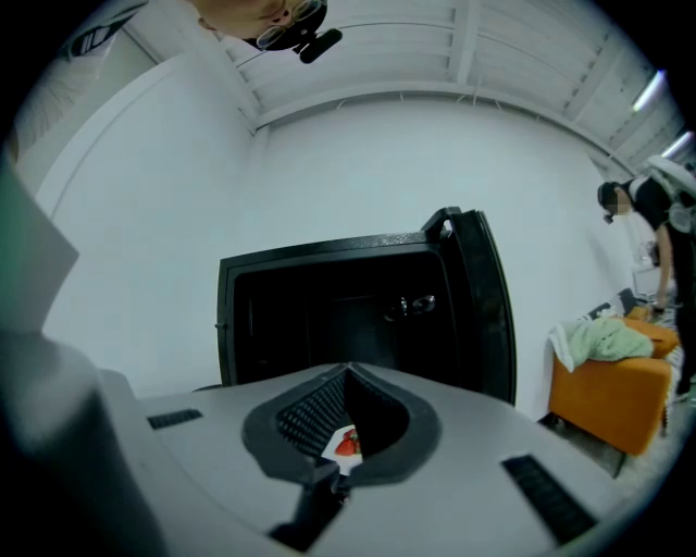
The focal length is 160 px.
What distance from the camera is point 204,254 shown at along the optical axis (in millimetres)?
706

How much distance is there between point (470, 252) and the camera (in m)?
0.17

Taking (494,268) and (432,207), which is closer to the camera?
(494,268)

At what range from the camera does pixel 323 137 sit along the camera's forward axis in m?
1.01

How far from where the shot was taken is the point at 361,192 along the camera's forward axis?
2.836 ft

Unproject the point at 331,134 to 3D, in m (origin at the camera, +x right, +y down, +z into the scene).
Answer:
(-0.140, -1.110, 1.008)

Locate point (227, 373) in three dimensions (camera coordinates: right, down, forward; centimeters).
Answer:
(-18.0, 13.9, 19.0)

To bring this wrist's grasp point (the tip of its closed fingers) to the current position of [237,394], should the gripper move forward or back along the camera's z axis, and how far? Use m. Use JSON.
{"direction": "back", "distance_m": 0.050}

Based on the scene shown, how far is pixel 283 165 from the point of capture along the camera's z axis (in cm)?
99.7

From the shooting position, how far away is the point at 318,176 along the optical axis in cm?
92.8

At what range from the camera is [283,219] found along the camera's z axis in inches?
35.36

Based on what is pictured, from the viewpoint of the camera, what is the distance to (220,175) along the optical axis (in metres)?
0.79

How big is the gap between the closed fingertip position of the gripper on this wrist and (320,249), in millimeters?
155

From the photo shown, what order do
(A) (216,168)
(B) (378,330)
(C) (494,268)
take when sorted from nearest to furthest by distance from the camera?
(C) (494,268), (B) (378,330), (A) (216,168)

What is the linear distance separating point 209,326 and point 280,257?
81.5 cm

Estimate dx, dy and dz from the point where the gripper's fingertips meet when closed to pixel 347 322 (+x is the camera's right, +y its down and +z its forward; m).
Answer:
(0.001, 0.076, 0.377)

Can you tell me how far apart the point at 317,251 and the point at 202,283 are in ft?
2.77

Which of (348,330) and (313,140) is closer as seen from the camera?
(348,330)

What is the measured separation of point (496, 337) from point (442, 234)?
0.16 metres

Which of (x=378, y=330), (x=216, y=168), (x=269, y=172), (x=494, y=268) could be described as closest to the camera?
(x=494, y=268)

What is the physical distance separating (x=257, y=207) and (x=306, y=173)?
0.39m

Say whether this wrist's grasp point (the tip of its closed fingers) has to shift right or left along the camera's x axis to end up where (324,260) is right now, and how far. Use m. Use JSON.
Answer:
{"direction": "left", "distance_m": 0.027}

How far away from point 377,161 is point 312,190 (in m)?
0.45

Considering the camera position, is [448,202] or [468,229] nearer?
[468,229]

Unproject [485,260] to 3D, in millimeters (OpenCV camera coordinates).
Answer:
(160, -23, 160)

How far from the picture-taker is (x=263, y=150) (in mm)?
1044

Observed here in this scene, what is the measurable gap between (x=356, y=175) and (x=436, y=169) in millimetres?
501
